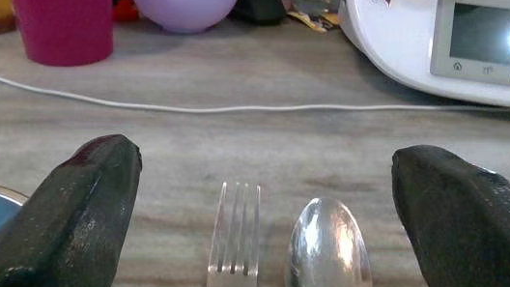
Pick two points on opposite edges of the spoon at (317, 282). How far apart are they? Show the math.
Physical span ≈ 3.8 cm
Opposite edges: (285, 282), (372, 282)
Apparent span = 372 - 285 = 87 px
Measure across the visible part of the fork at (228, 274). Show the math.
Physical span ≈ 2.3 cm
Opposite edges: (207, 274), (257, 276)
Apparent span = √((257 - 207)² + (276 - 274)²) = 50 px
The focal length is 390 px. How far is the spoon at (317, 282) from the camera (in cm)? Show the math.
Distance from the camera = focal length × physical span / apparent span = 390 × 3.8 / 87 = 17.0 cm
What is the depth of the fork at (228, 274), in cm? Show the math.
Distance from the camera = focal length × physical span / apparent span = 390 × 2.3 / 50 = 17.9 cm
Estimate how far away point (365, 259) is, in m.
0.178
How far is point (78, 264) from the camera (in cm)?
6.5
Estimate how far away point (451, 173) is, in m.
0.078
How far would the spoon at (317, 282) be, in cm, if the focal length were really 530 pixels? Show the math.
Distance from the camera = focal length × physical span / apparent span = 530 × 3.8 / 87 = 23.1 cm
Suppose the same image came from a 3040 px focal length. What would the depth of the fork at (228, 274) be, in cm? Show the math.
Distance from the camera = focal length × physical span / apparent span = 3040 × 2.3 / 50 = 139.8 cm
